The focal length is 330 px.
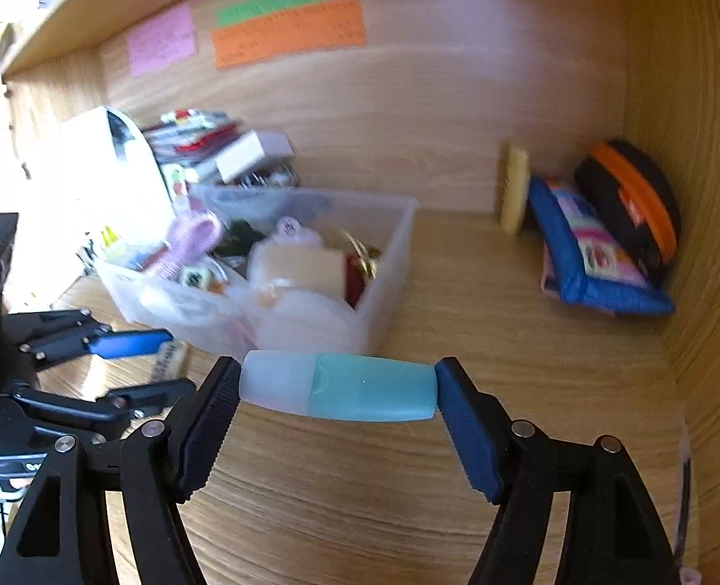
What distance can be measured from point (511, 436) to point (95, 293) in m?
0.454

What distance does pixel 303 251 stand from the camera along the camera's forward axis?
23.7cm

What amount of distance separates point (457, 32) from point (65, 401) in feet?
1.482

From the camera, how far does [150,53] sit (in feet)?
1.072

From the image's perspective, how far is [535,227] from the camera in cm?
35.7

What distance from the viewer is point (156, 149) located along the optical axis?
1.027 feet

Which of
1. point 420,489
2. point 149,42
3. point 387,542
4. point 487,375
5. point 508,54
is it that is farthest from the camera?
point 149,42

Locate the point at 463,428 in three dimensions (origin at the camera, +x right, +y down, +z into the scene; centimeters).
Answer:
(3.1, 4.0, 8.8)

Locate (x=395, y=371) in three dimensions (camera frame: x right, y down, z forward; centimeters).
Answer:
(1.3, 2.8, 11.3)

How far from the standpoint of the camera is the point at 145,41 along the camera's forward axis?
31.1 cm

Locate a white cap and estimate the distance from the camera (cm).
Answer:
(277, 381), 11.1 cm

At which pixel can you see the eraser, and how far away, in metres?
(170,359), 0.181 metres

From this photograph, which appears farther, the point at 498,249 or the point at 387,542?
the point at 498,249

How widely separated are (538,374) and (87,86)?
729 millimetres

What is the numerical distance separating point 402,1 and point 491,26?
0.333 feet

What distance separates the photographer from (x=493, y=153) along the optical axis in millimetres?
345

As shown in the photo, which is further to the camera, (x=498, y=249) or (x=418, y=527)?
(x=498, y=249)

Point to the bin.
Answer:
[384, 289]

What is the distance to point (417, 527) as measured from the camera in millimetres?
141

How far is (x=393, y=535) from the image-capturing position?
0.139 m
